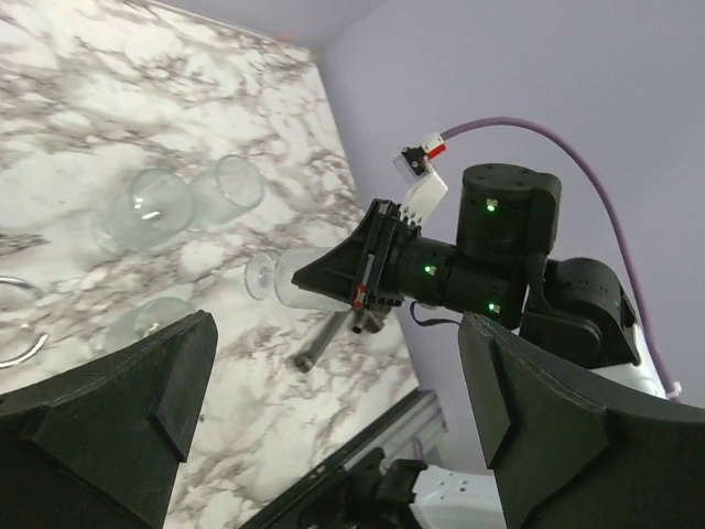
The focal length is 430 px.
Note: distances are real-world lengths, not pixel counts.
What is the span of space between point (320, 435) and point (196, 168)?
42.9 centimetres

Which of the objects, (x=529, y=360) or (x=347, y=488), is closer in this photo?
(x=529, y=360)

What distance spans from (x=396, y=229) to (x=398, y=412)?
1.719 ft

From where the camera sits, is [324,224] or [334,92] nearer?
[324,224]

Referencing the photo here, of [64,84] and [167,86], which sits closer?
[64,84]

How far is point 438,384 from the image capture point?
88.5 centimetres

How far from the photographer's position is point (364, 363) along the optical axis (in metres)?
0.77

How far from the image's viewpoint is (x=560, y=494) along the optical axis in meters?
0.08

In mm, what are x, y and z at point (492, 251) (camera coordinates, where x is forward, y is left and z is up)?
(327, -104, 14)

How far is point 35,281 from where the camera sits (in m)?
0.42

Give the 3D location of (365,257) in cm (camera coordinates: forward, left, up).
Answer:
(38.9, -0.8, 1.1)

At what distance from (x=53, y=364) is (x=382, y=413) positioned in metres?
0.52

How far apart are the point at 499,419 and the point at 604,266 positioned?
0.942 feet

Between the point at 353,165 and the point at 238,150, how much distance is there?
0.984 ft

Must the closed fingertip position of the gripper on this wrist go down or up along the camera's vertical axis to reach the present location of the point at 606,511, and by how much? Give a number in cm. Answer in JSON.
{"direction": "down", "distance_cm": 2.0}

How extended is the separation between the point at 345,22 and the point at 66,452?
3.006ft

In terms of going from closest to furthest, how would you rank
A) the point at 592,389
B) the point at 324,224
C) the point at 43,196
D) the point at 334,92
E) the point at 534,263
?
1. the point at 592,389
2. the point at 534,263
3. the point at 43,196
4. the point at 324,224
5. the point at 334,92

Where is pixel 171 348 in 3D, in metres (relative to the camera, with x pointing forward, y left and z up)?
(0.115, 0.050, -0.021)

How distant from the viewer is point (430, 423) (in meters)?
0.86

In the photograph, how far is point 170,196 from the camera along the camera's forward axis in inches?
17.07

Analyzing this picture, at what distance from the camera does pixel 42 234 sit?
1.442 ft

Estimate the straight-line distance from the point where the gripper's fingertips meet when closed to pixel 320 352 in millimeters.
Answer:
524

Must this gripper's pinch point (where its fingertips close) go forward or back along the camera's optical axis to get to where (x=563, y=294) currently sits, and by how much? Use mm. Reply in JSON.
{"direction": "forward", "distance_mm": 166}

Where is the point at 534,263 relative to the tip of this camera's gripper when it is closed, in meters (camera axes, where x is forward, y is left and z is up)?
(0.167, -0.138, 0.023)

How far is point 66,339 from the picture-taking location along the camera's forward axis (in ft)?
1.42

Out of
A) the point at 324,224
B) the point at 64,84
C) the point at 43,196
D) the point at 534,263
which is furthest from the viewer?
the point at 324,224

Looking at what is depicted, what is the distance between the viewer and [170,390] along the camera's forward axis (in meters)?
0.11
